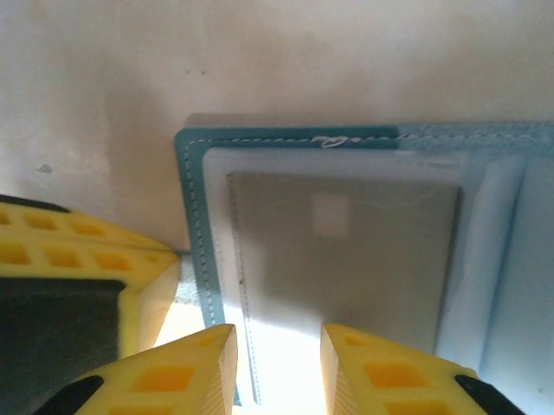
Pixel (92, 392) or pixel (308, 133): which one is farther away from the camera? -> Pixel (308, 133).
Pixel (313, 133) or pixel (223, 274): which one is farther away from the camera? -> Pixel (223, 274).
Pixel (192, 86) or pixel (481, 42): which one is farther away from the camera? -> Pixel (192, 86).
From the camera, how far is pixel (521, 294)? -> 79 millimeters.
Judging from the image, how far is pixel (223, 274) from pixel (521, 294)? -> 79 millimeters.
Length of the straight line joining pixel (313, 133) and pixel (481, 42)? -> 38 millimeters.
